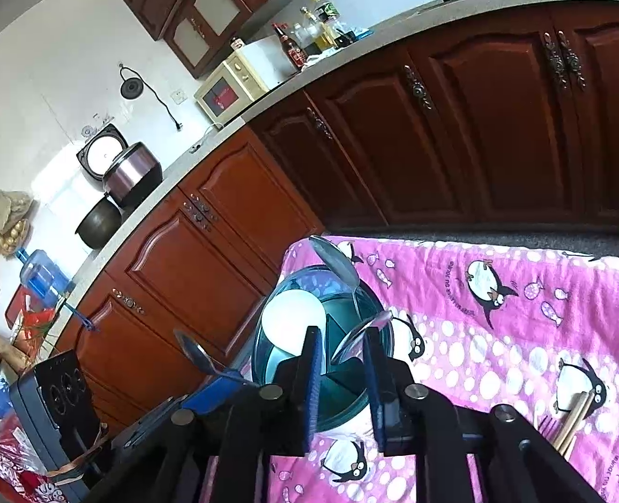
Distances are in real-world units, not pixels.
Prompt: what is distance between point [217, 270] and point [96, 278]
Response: 50.3 cm

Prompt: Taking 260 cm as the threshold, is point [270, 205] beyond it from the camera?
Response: no

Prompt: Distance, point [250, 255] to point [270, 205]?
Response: 24.4 cm

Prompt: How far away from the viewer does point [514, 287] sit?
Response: 20.8 cm

